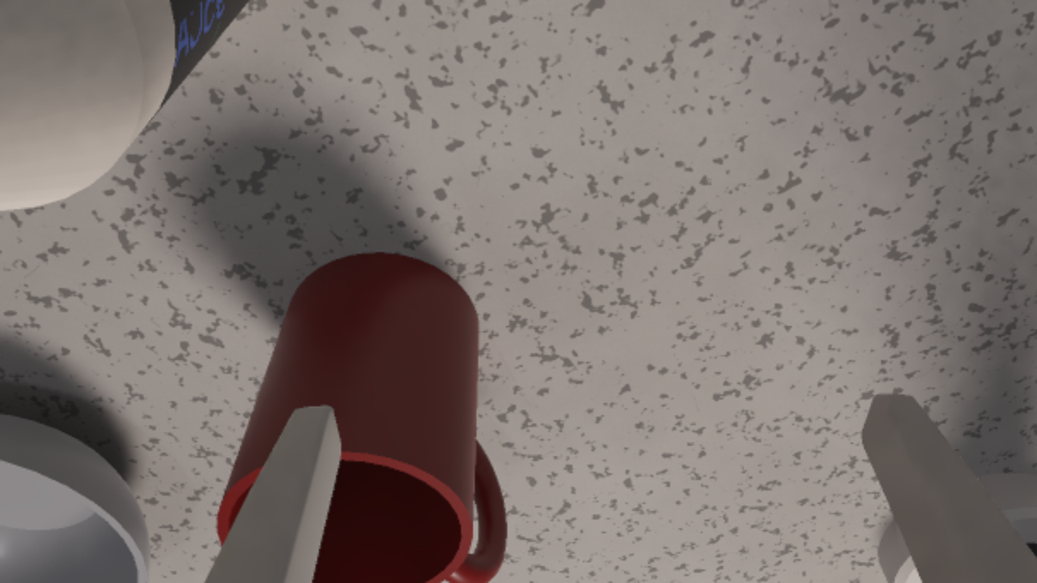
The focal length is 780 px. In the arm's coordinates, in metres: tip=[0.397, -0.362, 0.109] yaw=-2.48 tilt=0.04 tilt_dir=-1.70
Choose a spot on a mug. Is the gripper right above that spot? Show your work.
Mug: pixel (393, 412)
Going straight down, the gripper lands at: (552, 68)
Offset right in the image ≈ -0.045 m
Offset up in the image ≈ -0.065 m
Image right, in the arm's axes = (cos(yaw), sin(yaw)) = (cos(-2.48), sin(-2.48)) = (-0.789, -0.614)
Image up, in the arm's axes = (-sin(yaw), cos(yaw)) = (0.614, -0.789)
Move = offset right × image right + offset up × image up = -0.045 × (-0.789, -0.614) + (-0.065) × (0.614, -0.789) = (-0.004, 0.079) m
Target = tip + move = (0.397, -0.362) + (-0.004, 0.079) = (0.393, -0.283) m
Length of the move = √((-0.004)² + 0.079²) = 0.079 m
Lined up (within 0.02 m)? 0.079 ≥ 0.02, so no
